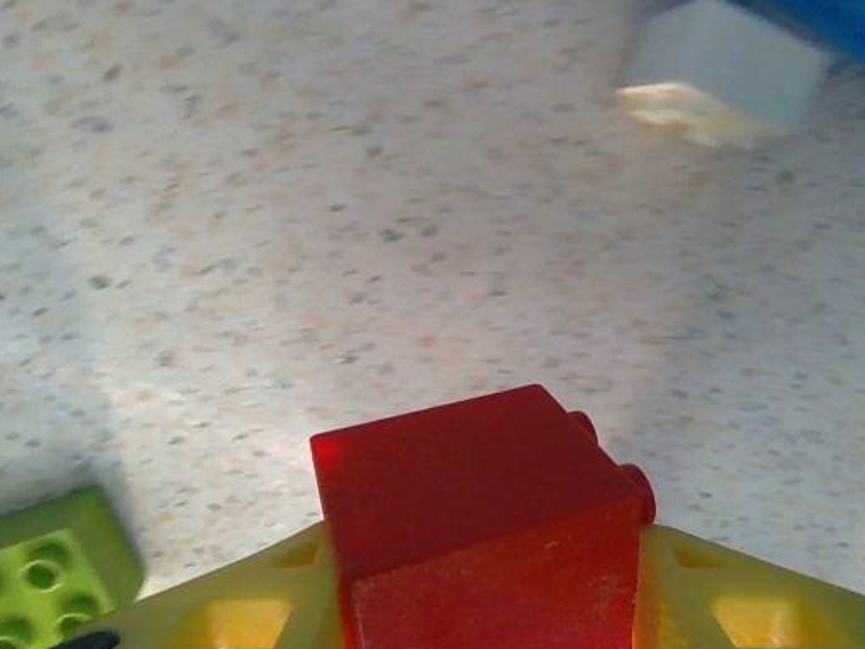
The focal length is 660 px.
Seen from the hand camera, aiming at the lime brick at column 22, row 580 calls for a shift down.
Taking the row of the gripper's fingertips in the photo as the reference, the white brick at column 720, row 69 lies above it.
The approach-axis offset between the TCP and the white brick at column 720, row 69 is 8.1 centimeters.
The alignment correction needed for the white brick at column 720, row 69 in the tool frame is 4.8 centimeters to the right and 5.8 centimeters up.
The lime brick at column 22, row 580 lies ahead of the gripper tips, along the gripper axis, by 4.1 centimeters.
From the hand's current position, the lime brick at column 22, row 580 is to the left.
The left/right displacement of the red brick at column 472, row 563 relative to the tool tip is 0.3 centimeters to the left.
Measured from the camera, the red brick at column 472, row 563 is 7.8 centimeters away.
